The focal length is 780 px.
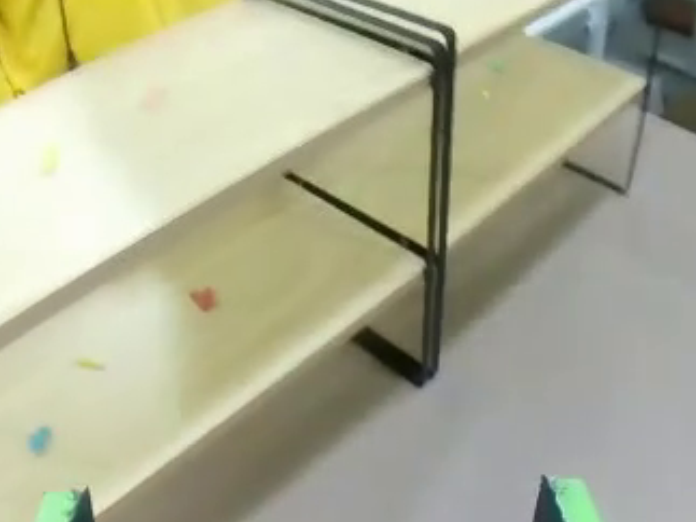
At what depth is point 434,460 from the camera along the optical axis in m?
0.690

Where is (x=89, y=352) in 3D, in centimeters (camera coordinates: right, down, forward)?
(-19.9, 7.0, 57.9)

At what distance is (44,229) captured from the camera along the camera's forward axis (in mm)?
405

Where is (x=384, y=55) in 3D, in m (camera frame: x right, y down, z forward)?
(0.026, -0.143, 0.533)

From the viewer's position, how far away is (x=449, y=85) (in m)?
0.530

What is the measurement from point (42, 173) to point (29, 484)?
0.214 m

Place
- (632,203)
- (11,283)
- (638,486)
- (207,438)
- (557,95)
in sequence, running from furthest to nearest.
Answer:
(632,203) → (557,95) → (638,486) → (207,438) → (11,283)

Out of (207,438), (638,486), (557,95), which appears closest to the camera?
(207,438)

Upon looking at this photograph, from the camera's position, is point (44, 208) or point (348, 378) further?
point (348, 378)

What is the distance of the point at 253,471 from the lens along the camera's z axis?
0.683m

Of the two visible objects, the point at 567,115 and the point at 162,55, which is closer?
the point at 162,55

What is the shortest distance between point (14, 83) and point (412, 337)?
489mm

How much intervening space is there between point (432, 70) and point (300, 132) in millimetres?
115

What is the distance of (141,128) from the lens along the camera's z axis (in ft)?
1.554

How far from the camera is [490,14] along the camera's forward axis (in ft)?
1.895

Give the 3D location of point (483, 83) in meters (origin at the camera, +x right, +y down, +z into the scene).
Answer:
(0.152, -0.198, 0.853)

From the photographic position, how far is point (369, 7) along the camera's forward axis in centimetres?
55.4

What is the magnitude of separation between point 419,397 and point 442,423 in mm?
37

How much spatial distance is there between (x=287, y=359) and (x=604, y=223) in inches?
20.47

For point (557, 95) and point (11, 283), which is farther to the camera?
point (557, 95)

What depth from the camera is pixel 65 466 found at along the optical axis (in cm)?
50.2

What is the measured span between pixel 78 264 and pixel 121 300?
24.3cm

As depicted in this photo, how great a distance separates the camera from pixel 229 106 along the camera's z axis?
0.487 metres
